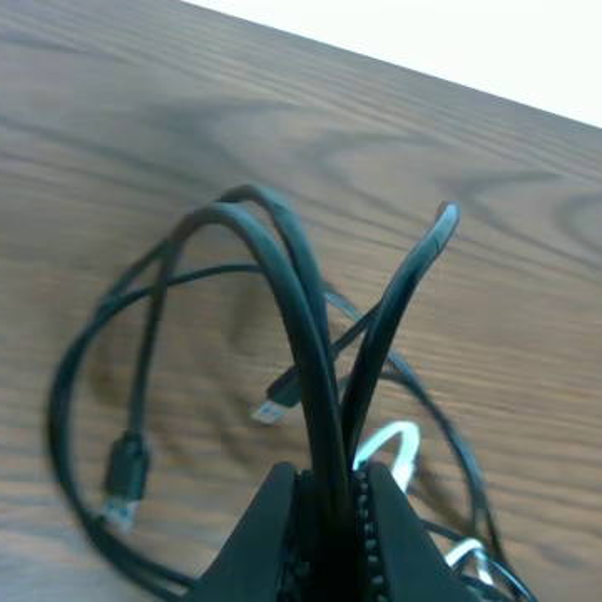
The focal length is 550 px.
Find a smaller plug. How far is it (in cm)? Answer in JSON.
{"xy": [129, 457], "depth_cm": 26.1}
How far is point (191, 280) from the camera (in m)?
0.303
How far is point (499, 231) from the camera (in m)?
0.394
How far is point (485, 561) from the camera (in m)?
0.306
